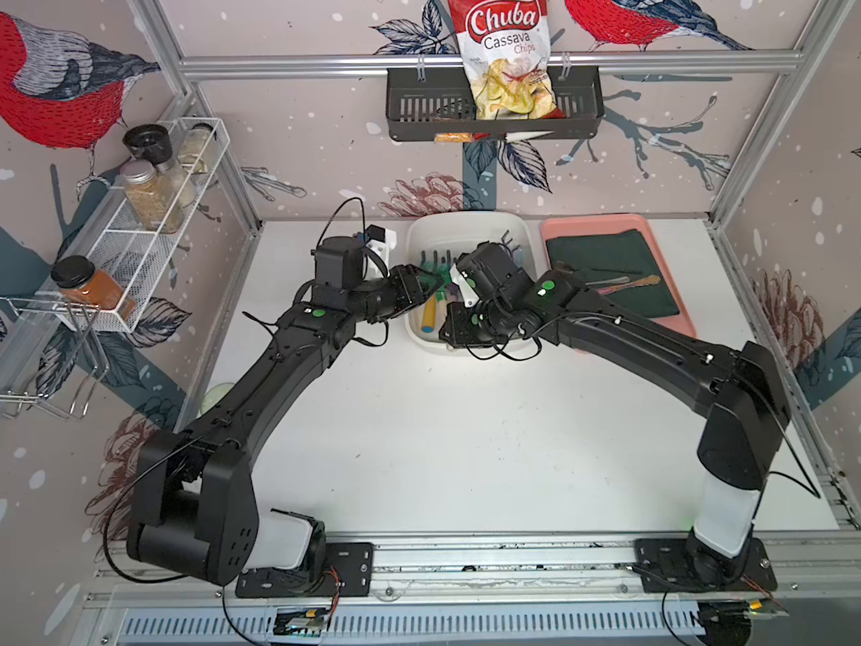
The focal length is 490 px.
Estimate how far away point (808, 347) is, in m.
0.964
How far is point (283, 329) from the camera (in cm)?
59.4
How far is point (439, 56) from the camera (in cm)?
97.3
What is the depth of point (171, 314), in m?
0.960
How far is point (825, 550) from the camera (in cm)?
77.6
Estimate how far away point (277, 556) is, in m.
0.584
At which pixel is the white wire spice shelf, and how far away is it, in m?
(105, 279), 0.640 m
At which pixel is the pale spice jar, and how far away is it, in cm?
(196, 146), 86.9 cm
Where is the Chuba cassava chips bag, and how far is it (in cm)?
(502, 23), 82.9 cm
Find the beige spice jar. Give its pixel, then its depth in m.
(150, 194), 0.725 m
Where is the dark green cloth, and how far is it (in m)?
(613, 251), 1.158 m
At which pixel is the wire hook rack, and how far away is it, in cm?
(53, 352), 68.0 cm
